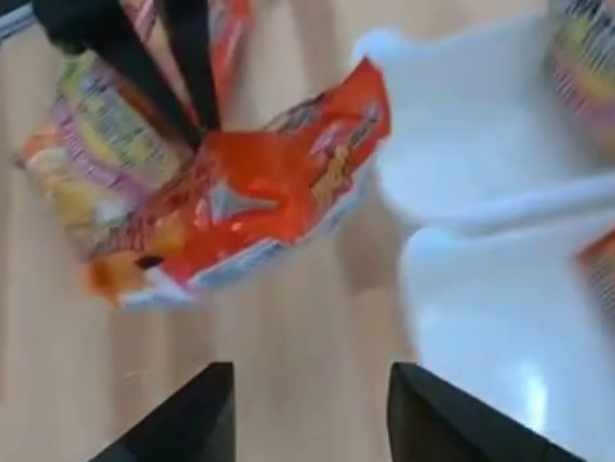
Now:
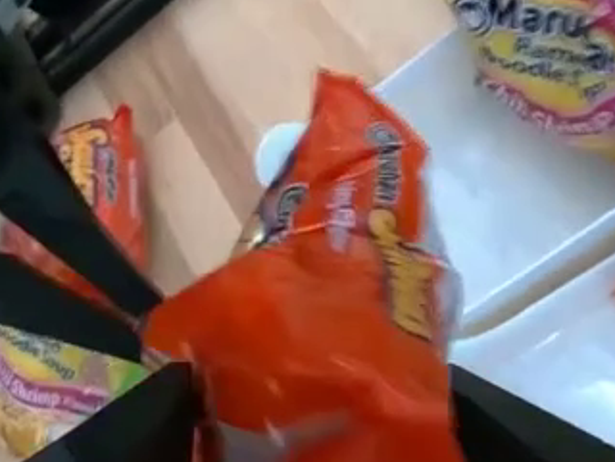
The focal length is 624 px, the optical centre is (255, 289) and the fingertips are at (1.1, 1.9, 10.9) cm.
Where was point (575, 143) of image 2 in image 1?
[596, 126]
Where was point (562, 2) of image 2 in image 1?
out of view
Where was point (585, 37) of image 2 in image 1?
out of view
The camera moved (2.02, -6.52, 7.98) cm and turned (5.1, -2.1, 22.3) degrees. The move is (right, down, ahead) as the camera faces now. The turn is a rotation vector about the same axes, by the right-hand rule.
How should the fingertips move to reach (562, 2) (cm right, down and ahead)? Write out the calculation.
Match in image 1: out of view, so can't triangulate
Depth ≈ 24.3 cm
Right of the camera ≈ 12.1 cm
Down from the camera ≈ -11.3 cm
Offset = (right, down, depth) − fingertips = (12.1, -11.3, 24.3) − (1.1, 1.9, 10.9) = (11.0, -13.2, 13.4) cm
Between the fingers? no
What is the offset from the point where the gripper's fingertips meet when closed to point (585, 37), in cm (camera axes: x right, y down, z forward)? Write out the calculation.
Match in image 1: out of view, so can't triangulate
Depth ≈ 24.3 cm
Right of the camera ≈ 13.0 cm
Down from the camera ≈ -9.9 cm
Offset = (right, down, depth) − fingertips = (13.0, -9.9, 24.3) − (1.1, 1.9, 10.9) = (11.9, -11.8, 13.4) cm
Between the fingers? no
